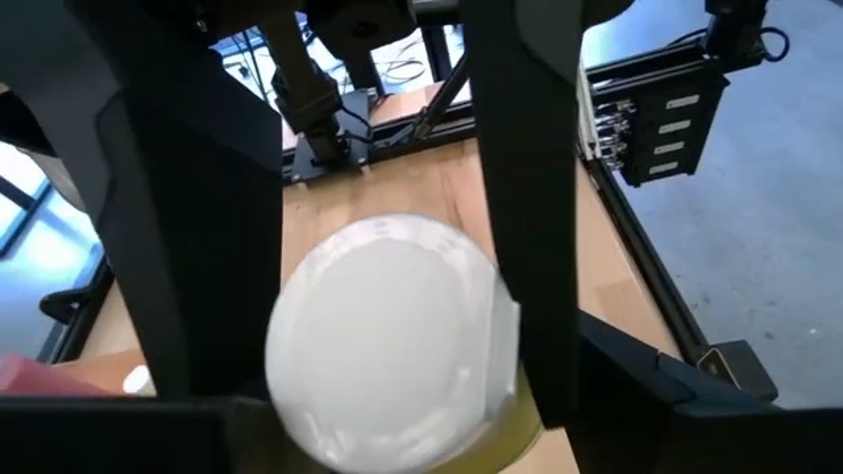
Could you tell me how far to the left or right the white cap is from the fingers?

From here, 15mm to the left.

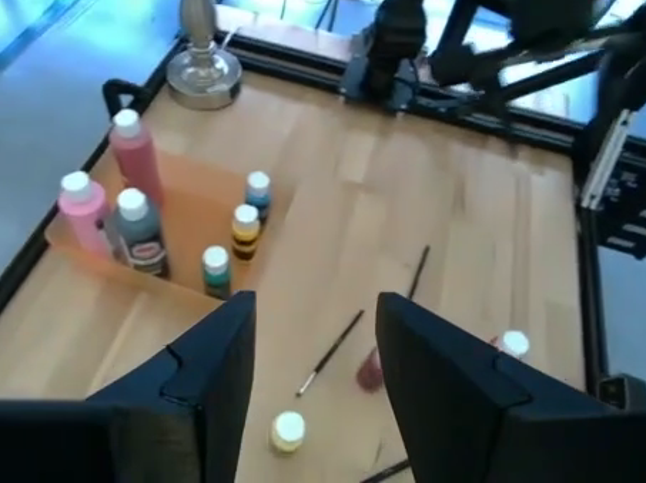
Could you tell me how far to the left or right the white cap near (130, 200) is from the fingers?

From here, 158mm to the left.

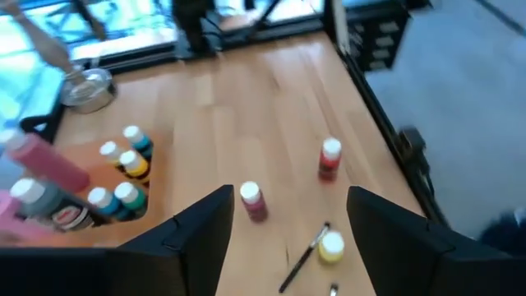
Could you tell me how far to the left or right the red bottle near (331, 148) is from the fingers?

From here, 89mm to the right.

